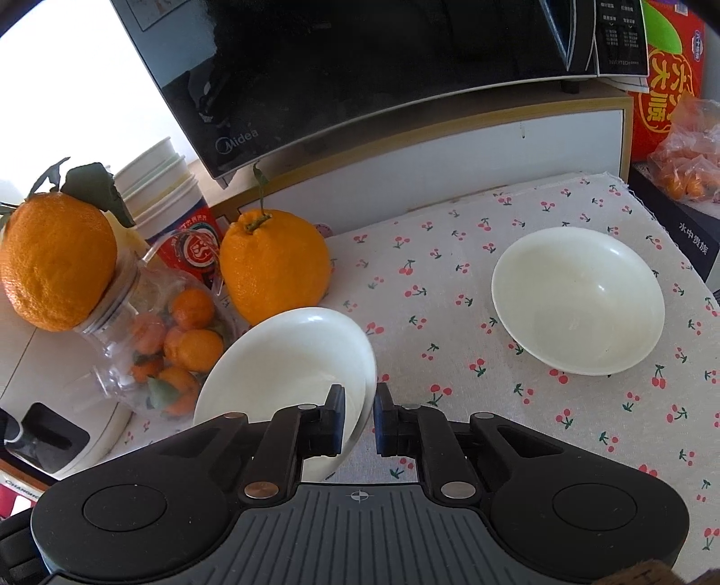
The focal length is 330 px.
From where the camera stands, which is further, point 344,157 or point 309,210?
point 309,210

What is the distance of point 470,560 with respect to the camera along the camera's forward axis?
39 mm

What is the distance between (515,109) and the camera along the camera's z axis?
0.891 feet

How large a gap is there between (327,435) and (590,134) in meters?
0.41

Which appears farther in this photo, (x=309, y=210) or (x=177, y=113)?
(x=309, y=210)

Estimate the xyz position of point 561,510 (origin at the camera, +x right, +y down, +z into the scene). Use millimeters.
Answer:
(36, 36, 45)

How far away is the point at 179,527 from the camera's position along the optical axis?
4.2cm

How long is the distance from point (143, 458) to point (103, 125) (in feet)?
1.78

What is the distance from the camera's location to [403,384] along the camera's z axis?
22.4cm

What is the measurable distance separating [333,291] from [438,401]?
0.472 feet

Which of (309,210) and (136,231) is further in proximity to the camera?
(309,210)

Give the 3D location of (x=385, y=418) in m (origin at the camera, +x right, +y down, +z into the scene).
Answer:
(0.008, 0.032, 0.099)

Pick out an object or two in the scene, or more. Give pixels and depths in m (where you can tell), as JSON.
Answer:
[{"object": "red carton", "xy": [666, 90]}, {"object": "tilted bowl", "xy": [288, 360], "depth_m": 0.189}, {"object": "tablecloth", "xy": [432, 288], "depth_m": 0.269}]

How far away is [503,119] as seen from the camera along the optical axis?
0.923 ft

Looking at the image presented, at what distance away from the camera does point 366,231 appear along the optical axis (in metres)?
0.34

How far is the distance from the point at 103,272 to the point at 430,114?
32.9 centimetres

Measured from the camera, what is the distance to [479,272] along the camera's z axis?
26.2cm

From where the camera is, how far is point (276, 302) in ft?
0.83
